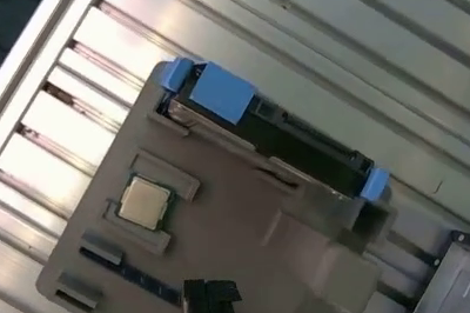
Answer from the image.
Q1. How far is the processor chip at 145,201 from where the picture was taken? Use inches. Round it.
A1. ~14 in

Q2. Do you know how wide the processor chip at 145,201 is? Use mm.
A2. ~34 mm

